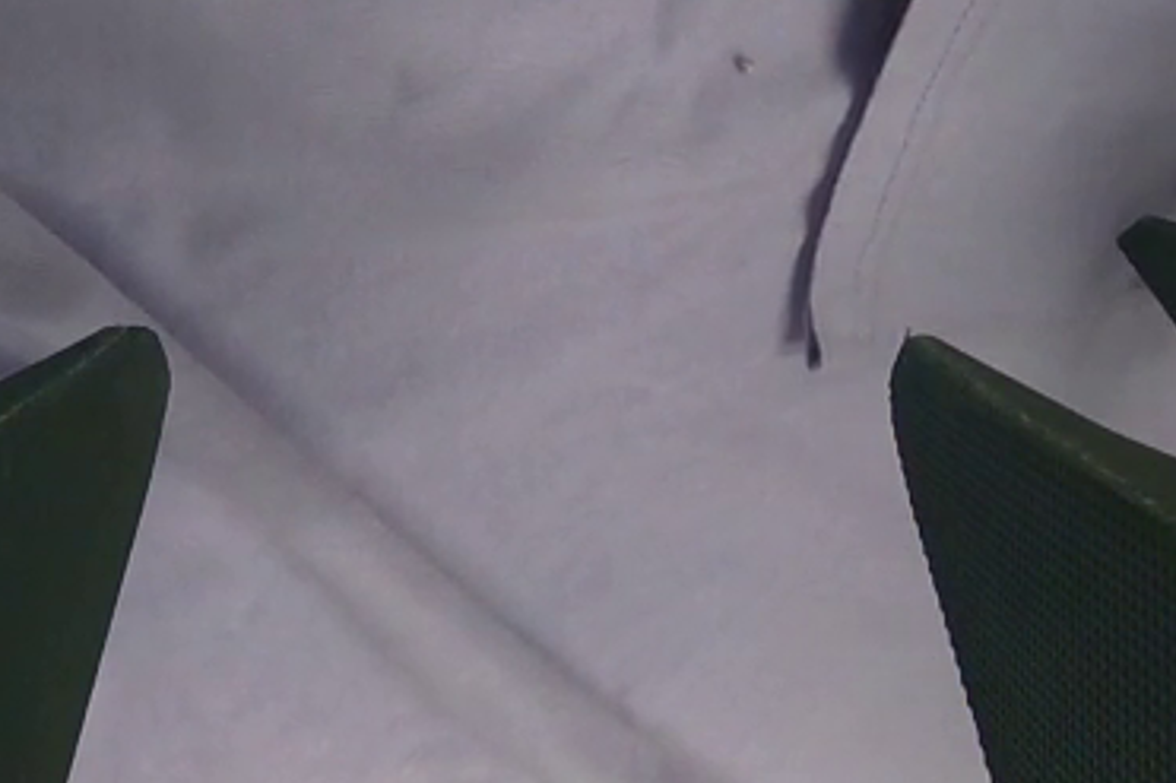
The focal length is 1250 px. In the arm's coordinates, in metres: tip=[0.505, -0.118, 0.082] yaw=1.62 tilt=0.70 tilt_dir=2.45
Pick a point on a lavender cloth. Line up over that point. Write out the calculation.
Lavender cloth: at (486, 150)
Where the gripper would land: (336, 202)
Offset right in the picture ≈ 0.026 m
Offset up in the picture ≈ 0.005 m
Picture right, in the arm's axes = (cos(yaw), sin(yaw)) = (cos(1.62), sin(1.62)) = (-0.049, 0.999)
Picture up, in the arm's axes = (-sin(yaw), cos(yaw)) = (-0.999, -0.049)
Move = offset right · picture right + offset up · picture up = 0.026 · (-0.049, 0.999) + 0.005 · (-0.999, -0.049) = (-0.006, 0.026) m
Goal = tip + move = (0.505, -0.118) + (-0.006, 0.026) = (0.499, -0.092) m
Length of the move = √((-0.006)² + 0.026²) = 0.027 m
Lined up to begin with (within 0.02 m)? 0.027 ≥ 0.02, so no
